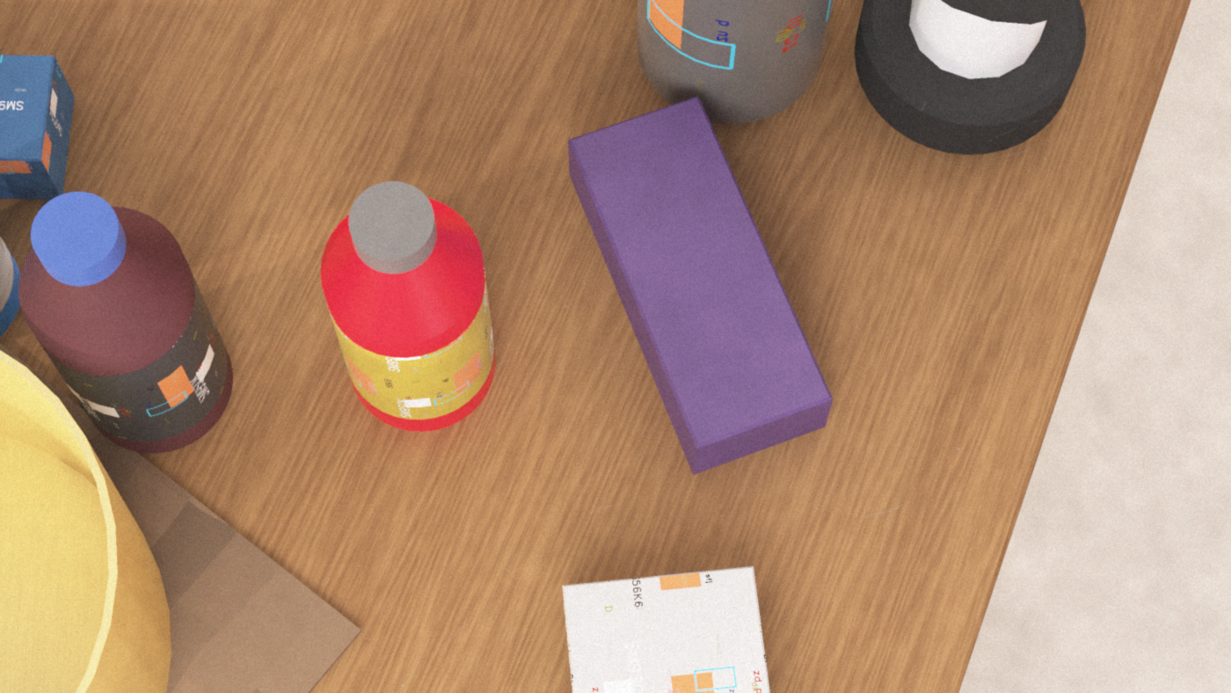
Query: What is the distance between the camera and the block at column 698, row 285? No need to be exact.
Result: 867 mm
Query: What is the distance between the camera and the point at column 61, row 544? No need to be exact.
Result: 857 mm
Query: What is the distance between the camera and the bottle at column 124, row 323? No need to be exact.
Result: 771 mm
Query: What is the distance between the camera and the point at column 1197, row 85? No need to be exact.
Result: 1694 mm
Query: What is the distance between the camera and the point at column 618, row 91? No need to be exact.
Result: 938 mm
